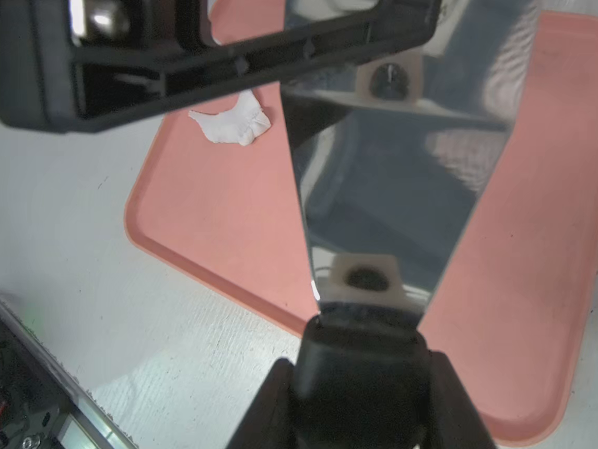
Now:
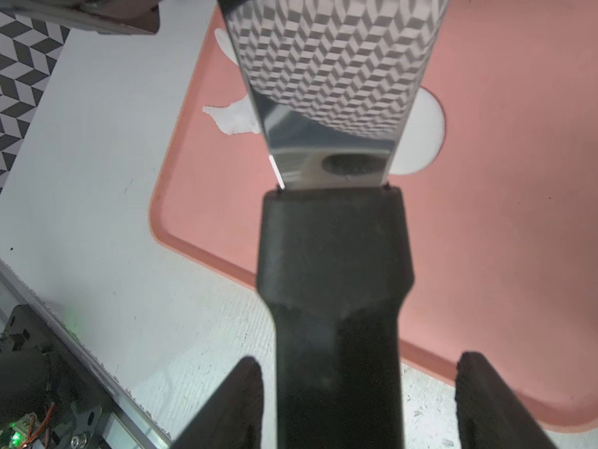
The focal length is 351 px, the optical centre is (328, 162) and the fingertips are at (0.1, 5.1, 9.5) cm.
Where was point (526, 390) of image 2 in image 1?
[483, 408]
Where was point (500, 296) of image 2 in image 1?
[463, 321]
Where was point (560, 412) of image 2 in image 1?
[508, 428]
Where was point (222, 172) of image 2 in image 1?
[206, 180]
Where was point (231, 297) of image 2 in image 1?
[205, 303]
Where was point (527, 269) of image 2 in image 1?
[487, 299]
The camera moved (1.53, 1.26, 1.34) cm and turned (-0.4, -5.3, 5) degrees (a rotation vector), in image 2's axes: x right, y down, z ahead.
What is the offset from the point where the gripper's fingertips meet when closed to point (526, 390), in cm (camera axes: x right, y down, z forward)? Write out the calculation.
Match in image 1: (483, 408)
Lens distortion: small, but non-square pixels can throw off triangulation
Depth by eye ≈ 18.6 cm
Right of the camera ≈ 10.5 cm
Down from the camera ≈ 11.3 cm
Offset = (right, down, depth) - fingertips = (10.5, 11.3, 18.6) - (0.1, 5.1, 9.5) = (10.4, 6.2, 9.1) cm
Between the fingers? no
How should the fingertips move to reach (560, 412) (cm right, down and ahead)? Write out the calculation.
Match in image 1: (508, 428)
Lens distortion: small, but non-square pixels can throw off triangulation
Depth by eye ≈ 17.9 cm
Right of the camera ≈ 11.8 cm
Down from the camera ≈ 11.9 cm
Offset = (right, down, depth) - fingertips = (11.8, 11.9, 17.9) - (0.1, 5.1, 9.5) = (11.7, 6.8, 8.4) cm
Between the fingers? no
